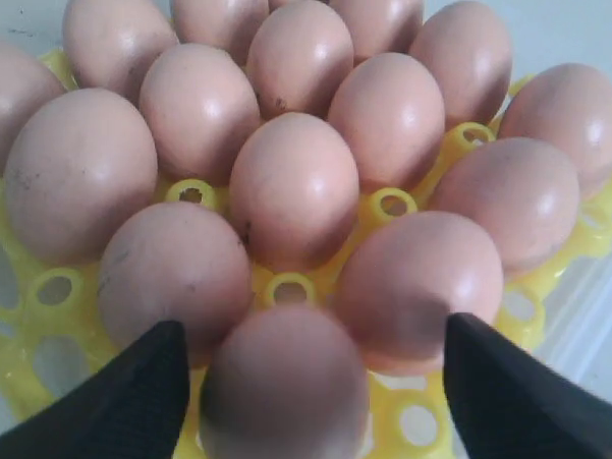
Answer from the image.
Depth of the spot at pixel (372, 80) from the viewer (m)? 0.163
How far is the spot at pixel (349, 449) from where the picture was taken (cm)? 10.4
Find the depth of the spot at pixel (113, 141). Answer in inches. 5.7
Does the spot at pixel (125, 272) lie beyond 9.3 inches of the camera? no
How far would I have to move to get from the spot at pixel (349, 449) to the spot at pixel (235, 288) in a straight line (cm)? 4.8
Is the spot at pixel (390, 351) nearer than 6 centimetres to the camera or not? no
